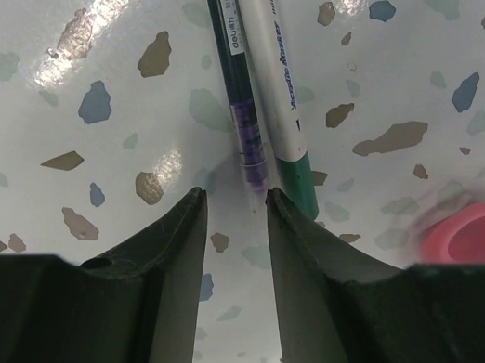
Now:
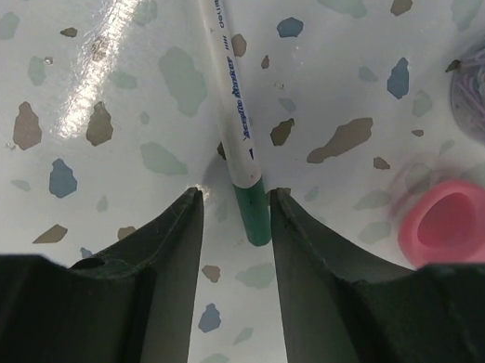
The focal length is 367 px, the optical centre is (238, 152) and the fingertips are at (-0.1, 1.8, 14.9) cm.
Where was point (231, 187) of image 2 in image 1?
[272, 156]
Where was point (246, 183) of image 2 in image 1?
[290, 155]
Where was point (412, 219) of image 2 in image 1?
[444, 231]
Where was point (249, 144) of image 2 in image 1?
[296, 115]
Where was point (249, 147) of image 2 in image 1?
[296, 118]
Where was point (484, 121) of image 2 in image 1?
out of view
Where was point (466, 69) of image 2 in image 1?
out of view
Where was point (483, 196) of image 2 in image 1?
out of view
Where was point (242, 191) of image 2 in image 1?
[283, 163]
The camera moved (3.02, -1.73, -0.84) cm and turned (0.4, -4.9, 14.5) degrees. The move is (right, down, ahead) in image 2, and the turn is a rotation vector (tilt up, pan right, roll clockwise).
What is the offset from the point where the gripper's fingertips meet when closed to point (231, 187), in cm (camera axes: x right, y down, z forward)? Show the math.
Match in image 1: (272, 156)
Lens distortion: small
Corrected for the turn = (272, 156) rotated by (-0.4, 4.9, -14.5) degrees = (304, 146)
Disparity in x = 304 − 231 = 73 px
Pixels from centre = 304 − 238 = 66 px
Depth = (focal length × move right − pixels from centre × move ahead) ÷ disparity = (367 × 3.02 − 66 × (-0.84)) ÷ 73 = (1108.34 − (-55.44)) ÷ 73 = 1163.78 ÷ 73 = 15.9 cm
Right of the camera = (x − centre x) × depth ÷ focal length = (231 − 238) × 15.9 ÷ 367 = -0.3 cm
Down from the camera = (y − centre y) × depth ÷ focal length = (187 − 152) × 15.9 ÷ 367 = 1.5 cm
From the fingertips = (right, down, depth) − fingertips = (-0.3, 1.5, 15.9) − (-0.1, 1.8, 14.9) = (-0.2, -0.3, 1.0) cm
Is that point where the fingertips would close? maybe
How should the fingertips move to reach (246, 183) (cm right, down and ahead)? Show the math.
Match in image 1: (290, 155)
Lens distortion: small
Corrected for the turn = (290, 155) rotated by (-0.4, 4.9, -14.5) degrees = (322, 140)
Disparity in x = 322 − 246 = 76 px
Pixels from centre = 322 − 238 = 84 px
Depth = (focal length × move right − pixels from centre × move ahead) ÷ disparity = (367 × 3.02 − 84 × (-0.84)) ÷ 76 = (1108.34 − (-70.56)) ÷ 76 = 1178.9 ÷ 76 = 15.5 cm
Right of the camera = (x − centre x) × depth ÷ focal length = (246 − 238) × 15.5 ÷ 367 = 0.3 cm
Down from the camera = (y − centre y) × depth ÷ focal length = (183 − 152) × 15.5 ÷ 367 = 1.3 cm
From the fingertips = (right, down, depth) − fingertips = (0.3, 1.3, 15.5) − (-0.1, 1.8, 14.9) = (0.4, -0.5, 0.6) cm
Is that point where the fingertips would close? maybe
